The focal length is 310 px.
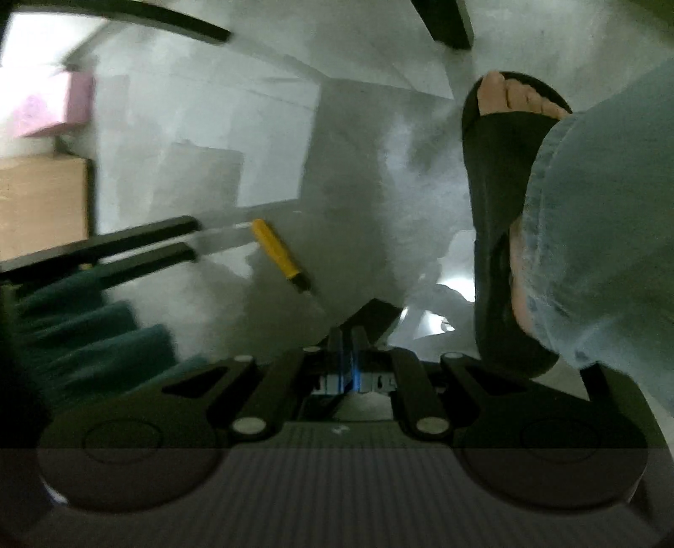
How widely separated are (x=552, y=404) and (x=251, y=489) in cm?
6.9

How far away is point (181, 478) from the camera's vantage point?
41 millimetres

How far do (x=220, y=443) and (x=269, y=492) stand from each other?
17 millimetres

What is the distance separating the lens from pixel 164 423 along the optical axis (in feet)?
0.178

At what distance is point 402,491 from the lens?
0.137 ft

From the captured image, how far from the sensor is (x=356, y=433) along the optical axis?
56 mm

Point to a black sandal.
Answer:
(506,190)

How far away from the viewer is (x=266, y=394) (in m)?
0.070

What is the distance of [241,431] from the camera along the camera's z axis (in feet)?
0.186

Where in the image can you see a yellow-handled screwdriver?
(280, 255)

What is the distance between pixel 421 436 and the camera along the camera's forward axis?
5.6 centimetres

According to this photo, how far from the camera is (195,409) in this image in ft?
0.200

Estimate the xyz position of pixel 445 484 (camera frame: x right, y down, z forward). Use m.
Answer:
(0.018, 0.039, 0.042)

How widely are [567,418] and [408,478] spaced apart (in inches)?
1.61

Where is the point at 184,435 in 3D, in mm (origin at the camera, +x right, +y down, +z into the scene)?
(-33, 36, 52)
